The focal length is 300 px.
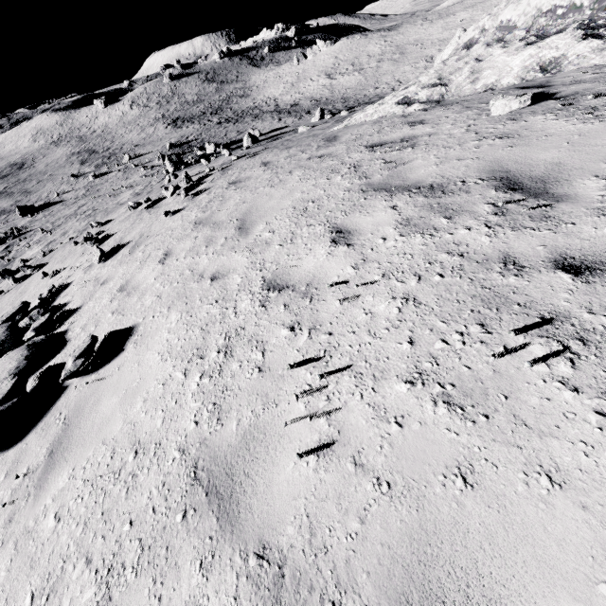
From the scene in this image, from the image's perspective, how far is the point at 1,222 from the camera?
36.5 metres

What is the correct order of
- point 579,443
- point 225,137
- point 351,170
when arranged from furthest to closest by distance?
1. point 225,137
2. point 351,170
3. point 579,443

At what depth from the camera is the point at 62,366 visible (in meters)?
5.02

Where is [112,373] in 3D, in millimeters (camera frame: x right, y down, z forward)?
(-2593, 959, 4117)

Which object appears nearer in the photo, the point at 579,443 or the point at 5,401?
the point at 579,443

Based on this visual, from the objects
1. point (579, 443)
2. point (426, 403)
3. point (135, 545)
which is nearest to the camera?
point (579, 443)

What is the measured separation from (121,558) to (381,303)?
282 centimetres

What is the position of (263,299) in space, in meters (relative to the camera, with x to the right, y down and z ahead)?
(-0.48, -0.04, 3.67)

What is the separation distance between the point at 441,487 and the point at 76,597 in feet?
8.81

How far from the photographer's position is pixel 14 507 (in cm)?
317

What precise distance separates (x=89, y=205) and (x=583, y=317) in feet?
108

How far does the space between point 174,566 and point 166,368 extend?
2.04 m

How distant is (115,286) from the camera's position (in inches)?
260

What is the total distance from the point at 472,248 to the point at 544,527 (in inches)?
84.9

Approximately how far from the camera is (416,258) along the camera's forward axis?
3014 millimetres

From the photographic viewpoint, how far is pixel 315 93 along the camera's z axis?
54.6 meters

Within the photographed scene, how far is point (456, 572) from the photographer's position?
1.40 meters

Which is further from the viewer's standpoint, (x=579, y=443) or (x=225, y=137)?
(x=225, y=137)

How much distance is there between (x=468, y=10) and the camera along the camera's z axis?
53500 mm

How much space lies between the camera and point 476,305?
235 centimetres

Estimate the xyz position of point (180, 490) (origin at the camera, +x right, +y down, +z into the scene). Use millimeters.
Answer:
(-964, 1477, 2381)

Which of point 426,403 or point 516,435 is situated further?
point 426,403

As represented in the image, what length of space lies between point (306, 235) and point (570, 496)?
11.9ft
